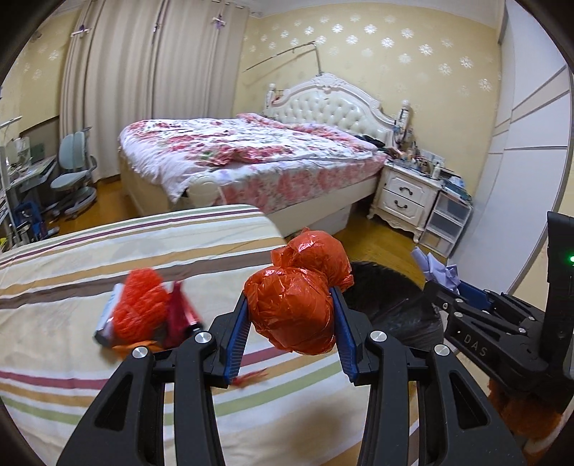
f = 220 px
A string stretched from the point at (196,243) to the point at (345,151) would measure 1.23 m.
Weighing the point at (185,122) against the point at (300,55) for camera distance, the nearer is the point at (185,122).
The direct distance between the point at (469,151) and the point at (300,55) works out to 2.24 m.
The image puts the point at (425,170) at a depth of 1.63 m.
Depth-wise, of the point at (327,302) and the point at (345,151), the nearer is the point at (327,302).
The camera is separated from the point at (196,243) by 0.31 m.
The estimated depth of the point at (469,151) from the camera is 1.39 m.
